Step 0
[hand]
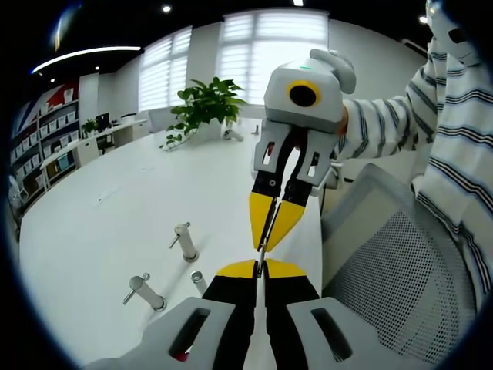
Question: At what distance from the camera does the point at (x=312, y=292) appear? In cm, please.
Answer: 6.6 centimeters.

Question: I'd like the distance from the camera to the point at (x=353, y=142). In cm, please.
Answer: 20.4 centimeters.

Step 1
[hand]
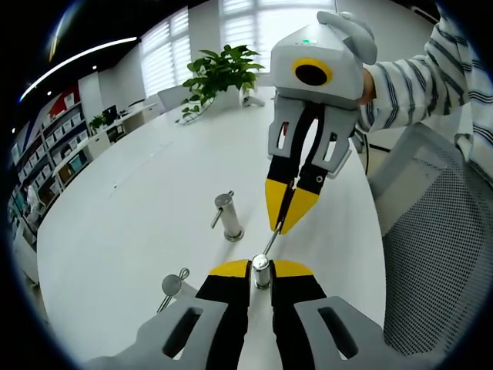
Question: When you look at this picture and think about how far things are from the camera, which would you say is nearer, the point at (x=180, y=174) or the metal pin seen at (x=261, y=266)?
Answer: The metal pin seen at (x=261, y=266).

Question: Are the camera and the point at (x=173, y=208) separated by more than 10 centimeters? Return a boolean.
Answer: True

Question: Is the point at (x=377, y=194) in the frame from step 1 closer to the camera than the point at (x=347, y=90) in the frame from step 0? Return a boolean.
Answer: False

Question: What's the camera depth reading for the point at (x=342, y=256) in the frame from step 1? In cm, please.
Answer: 17.1 centimeters.

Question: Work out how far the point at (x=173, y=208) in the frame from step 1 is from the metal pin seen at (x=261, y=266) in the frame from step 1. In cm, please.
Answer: 20.2 centimeters.

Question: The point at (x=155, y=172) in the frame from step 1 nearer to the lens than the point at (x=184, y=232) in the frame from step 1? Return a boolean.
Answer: False

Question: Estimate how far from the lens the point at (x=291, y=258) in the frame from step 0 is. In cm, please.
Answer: 24.7 centimeters.

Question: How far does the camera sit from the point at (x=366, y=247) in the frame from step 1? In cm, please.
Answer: 17.3 centimeters.

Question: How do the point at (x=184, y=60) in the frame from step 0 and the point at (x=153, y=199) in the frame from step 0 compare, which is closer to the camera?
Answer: The point at (x=153, y=199) in the frame from step 0.

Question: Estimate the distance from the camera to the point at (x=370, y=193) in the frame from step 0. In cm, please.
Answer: 24.4 centimeters.

